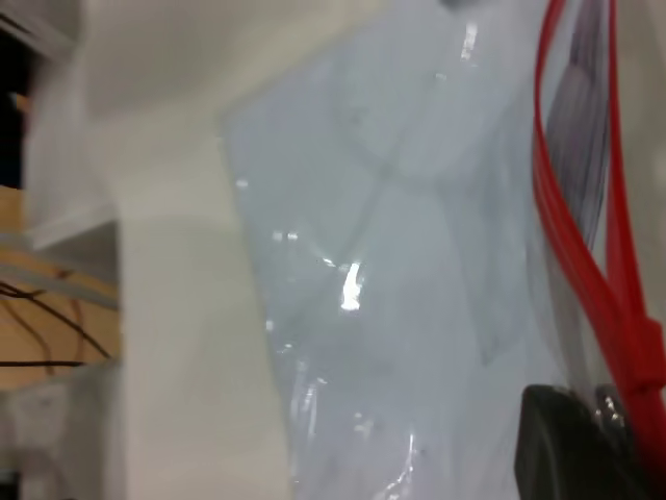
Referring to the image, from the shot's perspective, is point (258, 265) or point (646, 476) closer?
point (646, 476)

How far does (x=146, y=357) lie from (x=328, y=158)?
15.5 cm

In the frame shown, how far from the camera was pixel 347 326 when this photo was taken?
1.006 feet

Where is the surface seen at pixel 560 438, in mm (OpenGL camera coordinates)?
(36, -29, -100)

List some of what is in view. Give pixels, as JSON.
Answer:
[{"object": "red zipper", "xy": [568, 225]}]

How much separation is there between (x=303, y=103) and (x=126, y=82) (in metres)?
0.157

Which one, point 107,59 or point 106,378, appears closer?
point 107,59

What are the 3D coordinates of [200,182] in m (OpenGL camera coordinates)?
(-0.077, 0.044, -0.384)

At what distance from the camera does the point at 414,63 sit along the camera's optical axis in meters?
0.331

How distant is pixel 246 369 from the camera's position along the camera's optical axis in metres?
0.330

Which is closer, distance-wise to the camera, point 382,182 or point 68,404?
point 382,182

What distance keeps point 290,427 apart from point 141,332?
0.119m

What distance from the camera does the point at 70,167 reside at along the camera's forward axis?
0.910 meters

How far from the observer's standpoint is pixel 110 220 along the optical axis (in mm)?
840

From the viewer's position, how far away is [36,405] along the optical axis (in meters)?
0.689

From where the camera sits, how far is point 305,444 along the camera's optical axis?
0.987ft

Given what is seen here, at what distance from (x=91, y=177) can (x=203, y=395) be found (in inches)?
24.81

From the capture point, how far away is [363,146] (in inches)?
13.06
